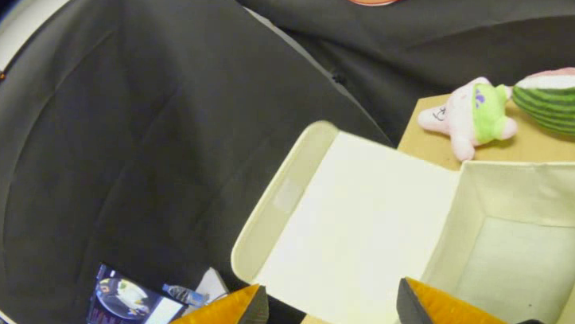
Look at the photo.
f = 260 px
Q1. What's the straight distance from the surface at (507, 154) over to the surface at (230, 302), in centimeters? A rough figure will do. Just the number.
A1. 55

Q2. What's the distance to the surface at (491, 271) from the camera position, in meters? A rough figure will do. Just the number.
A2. 0.26

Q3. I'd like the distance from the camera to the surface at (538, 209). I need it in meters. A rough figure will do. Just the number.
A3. 0.23

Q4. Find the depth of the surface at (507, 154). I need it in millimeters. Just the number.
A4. 377

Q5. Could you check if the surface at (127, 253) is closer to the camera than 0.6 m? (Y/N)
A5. N

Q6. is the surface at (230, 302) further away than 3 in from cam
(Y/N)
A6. Y

